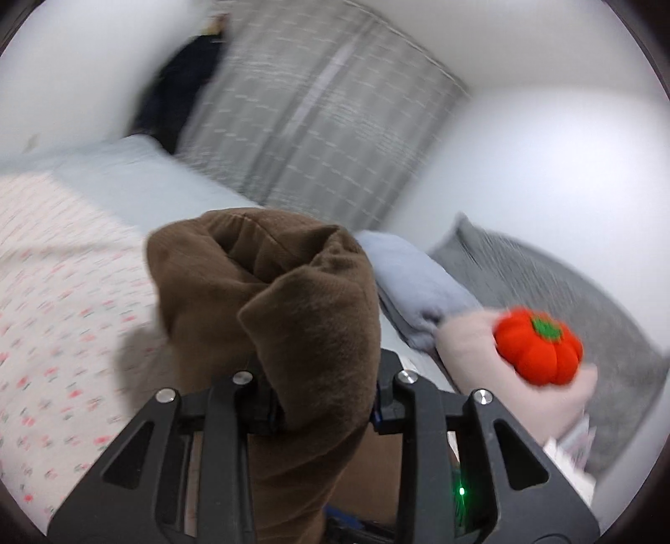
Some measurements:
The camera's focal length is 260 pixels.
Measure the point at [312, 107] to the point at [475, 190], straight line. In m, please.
1.483 meters

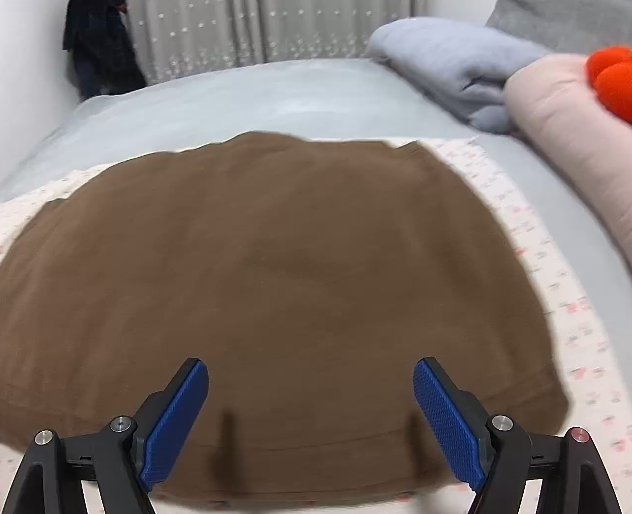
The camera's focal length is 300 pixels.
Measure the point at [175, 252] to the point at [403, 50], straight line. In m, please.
0.893 meters

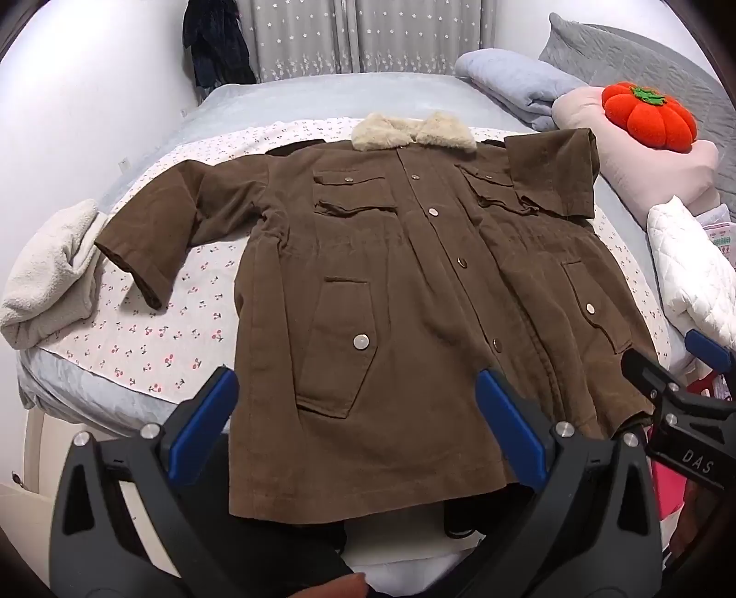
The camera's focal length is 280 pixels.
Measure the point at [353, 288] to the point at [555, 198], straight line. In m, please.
0.404 meters

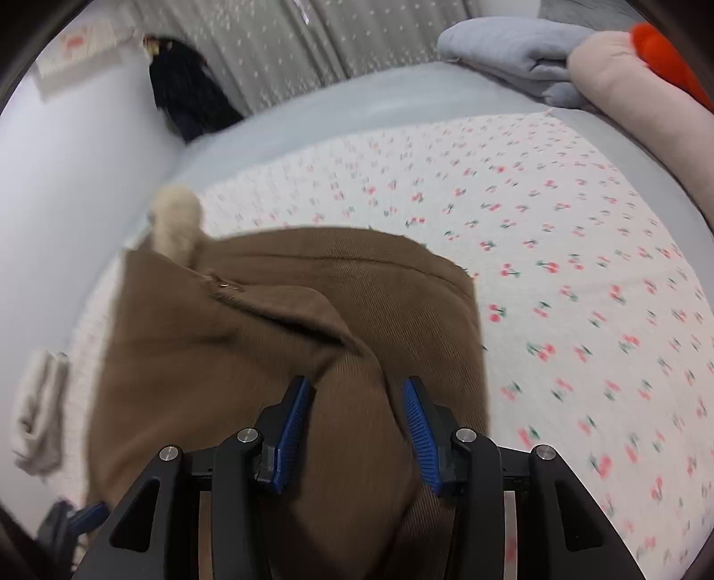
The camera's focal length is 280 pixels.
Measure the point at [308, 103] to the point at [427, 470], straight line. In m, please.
1.088 meters

